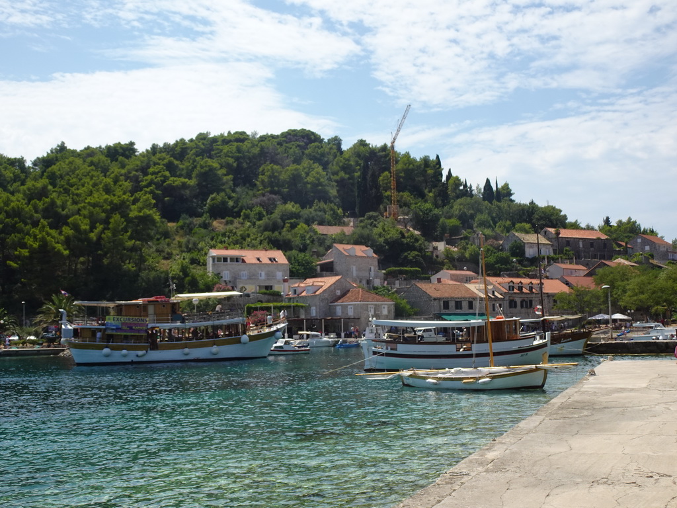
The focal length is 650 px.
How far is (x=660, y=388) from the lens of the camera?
19859 mm

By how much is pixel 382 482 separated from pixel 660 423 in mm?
6297

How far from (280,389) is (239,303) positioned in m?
43.5

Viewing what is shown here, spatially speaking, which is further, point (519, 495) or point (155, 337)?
point (155, 337)

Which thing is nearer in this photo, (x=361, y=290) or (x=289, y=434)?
(x=289, y=434)

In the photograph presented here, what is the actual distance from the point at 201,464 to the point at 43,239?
5587cm

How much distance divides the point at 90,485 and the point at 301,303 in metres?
60.2

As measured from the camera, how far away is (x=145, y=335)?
52.0 meters

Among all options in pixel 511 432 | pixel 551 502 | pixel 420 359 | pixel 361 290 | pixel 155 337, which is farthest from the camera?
pixel 361 290

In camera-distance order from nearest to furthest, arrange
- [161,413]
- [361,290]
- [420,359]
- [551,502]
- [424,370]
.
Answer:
[551,502] → [161,413] → [424,370] → [420,359] → [361,290]

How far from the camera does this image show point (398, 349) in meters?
38.2

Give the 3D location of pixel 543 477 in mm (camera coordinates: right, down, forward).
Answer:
(3297, 3595, 10367)

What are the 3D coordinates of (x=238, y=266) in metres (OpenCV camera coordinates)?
(-12.40, 1.60, 79.88)

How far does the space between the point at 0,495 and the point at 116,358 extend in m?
37.4

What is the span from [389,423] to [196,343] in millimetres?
33231

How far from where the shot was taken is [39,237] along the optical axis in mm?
65500

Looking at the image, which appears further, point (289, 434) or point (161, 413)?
point (161, 413)

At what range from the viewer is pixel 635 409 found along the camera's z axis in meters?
16.2

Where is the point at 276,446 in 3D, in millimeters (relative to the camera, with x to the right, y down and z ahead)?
(-1778, 5524, 18562)

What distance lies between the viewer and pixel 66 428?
23.0 metres

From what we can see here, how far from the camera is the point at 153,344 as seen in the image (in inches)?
2047

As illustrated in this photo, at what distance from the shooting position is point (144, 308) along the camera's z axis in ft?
172

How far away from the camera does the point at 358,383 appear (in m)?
33.3
